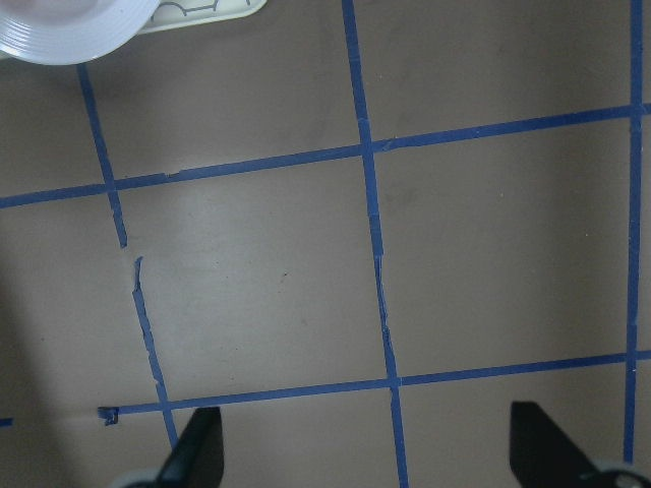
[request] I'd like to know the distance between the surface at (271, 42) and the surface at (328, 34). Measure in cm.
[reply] I get 5.0 cm.
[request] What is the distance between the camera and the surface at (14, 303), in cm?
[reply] Its depth is about 48.0 cm.
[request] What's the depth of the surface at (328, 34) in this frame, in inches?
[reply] Roughly 16.0 in from the viewpoint.
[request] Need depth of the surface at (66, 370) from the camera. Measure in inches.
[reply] 19.5 in.
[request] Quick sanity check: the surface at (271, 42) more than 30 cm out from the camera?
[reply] Yes.
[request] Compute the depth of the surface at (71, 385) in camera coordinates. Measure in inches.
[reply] About 19.7 in.
